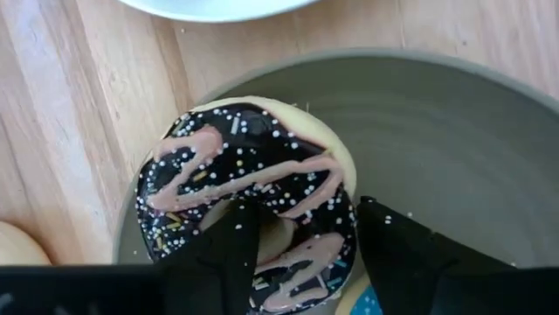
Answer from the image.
can see the chocolate sprinkled donut - yes
the surface at (148,73) depth from viewpoint - 0.13 m
the grey plate at pixel (454,131) camera distance - 0.10 m
